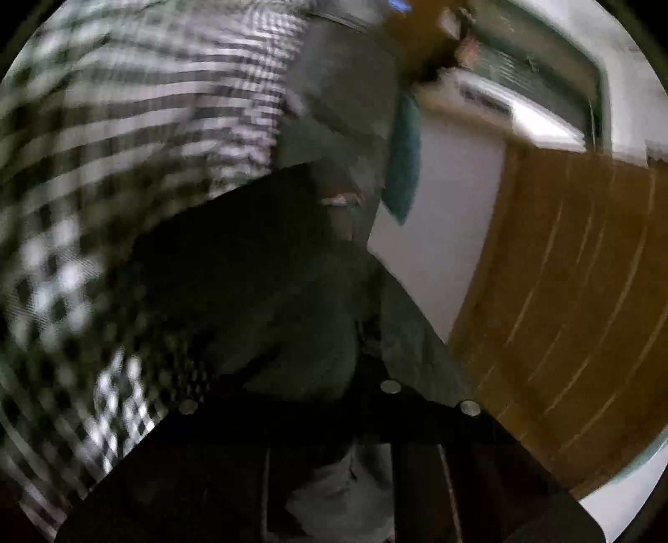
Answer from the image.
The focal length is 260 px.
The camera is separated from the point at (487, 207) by 110.4 centimetres.
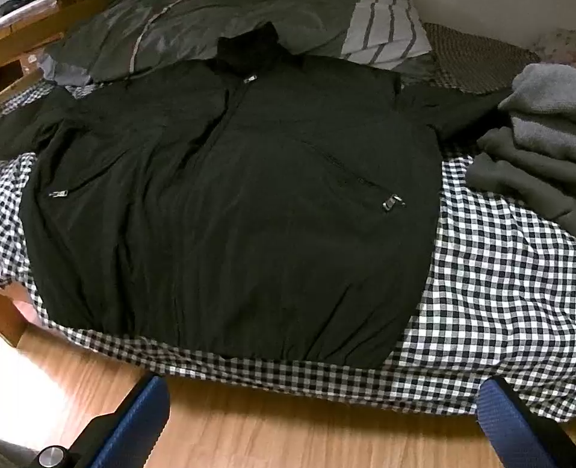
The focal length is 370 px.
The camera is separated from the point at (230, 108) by 56.2 centimetres.
